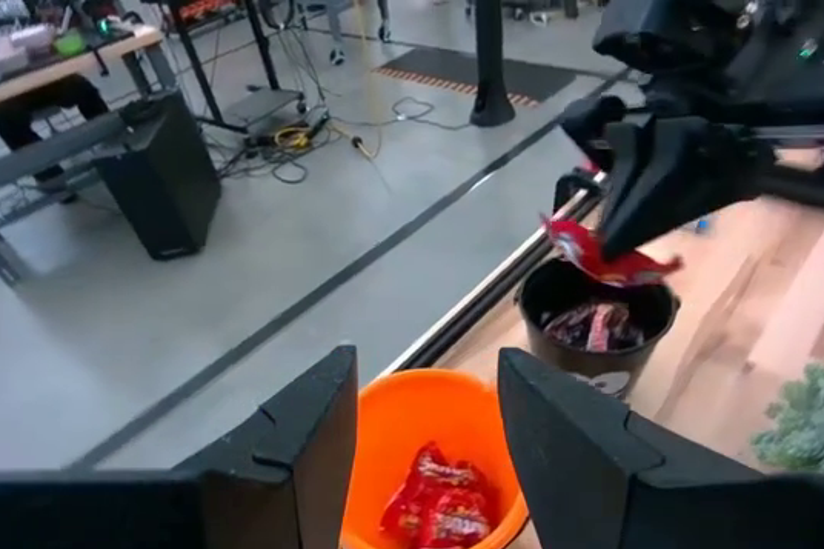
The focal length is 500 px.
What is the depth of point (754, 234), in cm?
67.9
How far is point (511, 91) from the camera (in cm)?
318.4
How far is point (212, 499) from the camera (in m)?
0.036
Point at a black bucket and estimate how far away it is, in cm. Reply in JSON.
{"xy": [558, 286], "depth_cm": 56.5}
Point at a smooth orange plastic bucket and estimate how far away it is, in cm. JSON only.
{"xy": [426, 405], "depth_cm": 45.1}
